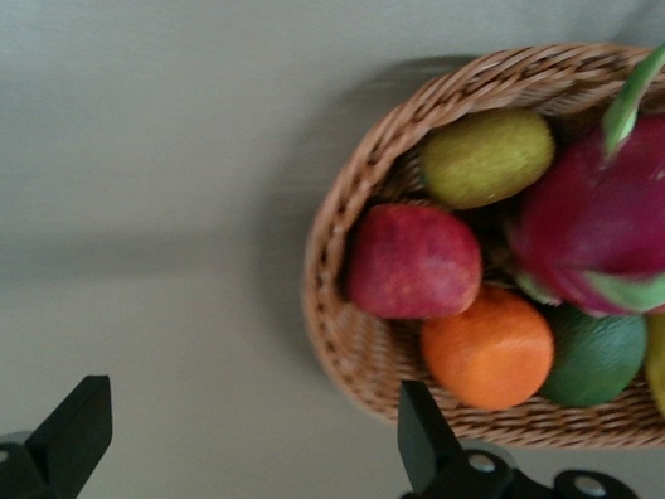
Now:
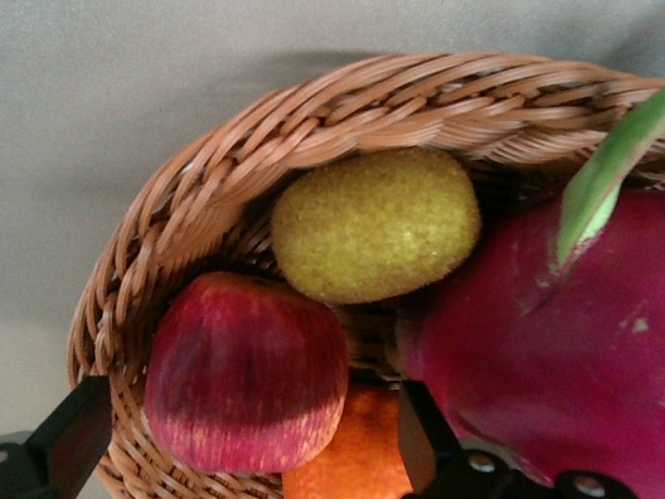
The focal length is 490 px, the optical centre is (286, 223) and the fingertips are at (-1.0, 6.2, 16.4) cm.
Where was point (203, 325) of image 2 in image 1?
[394, 226]
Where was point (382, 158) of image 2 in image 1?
[488, 114]
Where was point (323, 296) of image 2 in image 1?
[466, 199]
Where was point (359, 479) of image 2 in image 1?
[491, 328]
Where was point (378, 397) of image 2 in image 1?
[489, 286]
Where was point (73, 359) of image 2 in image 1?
[316, 264]
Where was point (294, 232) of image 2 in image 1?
[446, 162]
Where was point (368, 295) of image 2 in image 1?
[495, 194]
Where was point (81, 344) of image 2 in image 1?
[321, 253]
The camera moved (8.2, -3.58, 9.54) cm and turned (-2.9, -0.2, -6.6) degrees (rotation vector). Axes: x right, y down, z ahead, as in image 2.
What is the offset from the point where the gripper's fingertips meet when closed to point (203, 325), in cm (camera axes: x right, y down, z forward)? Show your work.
In image 1: (394, 226)
Lens distortion: small
With the camera's turn undone = (394, 226) rotated by (2.9, 0.2, 6.6) degrees = (396, 214)
Shift in x = 396 - 203 = 193 px
Pixels from centre = 396 - 286 = 110 px
Depth = (focal length * move right - pixels from centre * move ahead) / shift = (490 * 8.2 - 110 * 9.54) / 193 = (4018 - 1049.4) / 193 = 2968.6 / 193 = 15.4 cm
Right of the camera = (x - centre x) * depth / focal length = (203 - 286) * 15.4 / 490 = -2.6 cm
Down from the camera = (y - centre y) * depth / focal length = (325 - 223) * 15.4 / 490 = 3.2 cm
Offset = (right, down, depth) - fingertips = (-2.6, 3.2, 15.4) - (-1.0, 6.2, 16.4) = (-1.6, -3.0, -1.0) cm
If I closed now, would that point be between the fingertips? no
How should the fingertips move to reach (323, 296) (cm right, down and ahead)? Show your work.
In image 1: (466, 199)
Lens distortion: small
With the camera's turn undone = (466, 199) rotated by (2.9, 0.2, 6.6) degrees = (471, 195)
Shift in x = 471 - 323 = 148 px
Pixels from centre = 471 - 286 = 185 px
Depth = (focal length * move right - pixels from centre * move ahead) / shift = (490 * 8.2 - 185 * 9.54) / 148 = (4018 - 1764.9) / 148 = 2253.1 / 148 = 15.2 cm
Right of the camera = (x - centre x) * depth / focal length = (323 - 286) * 15.2 / 490 = 1.1 cm
Down from the camera = (y - centre y) * depth / focal length = (296 - 223) * 15.2 / 490 = 2.3 cm
Offset = (right, down, depth) - fingertips = (1.1, 2.3, 15.2) - (-1.0, 6.2, 16.4) = (2.1, -3.9, -1.2) cm
If I closed now, would that point be between the fingertips? no
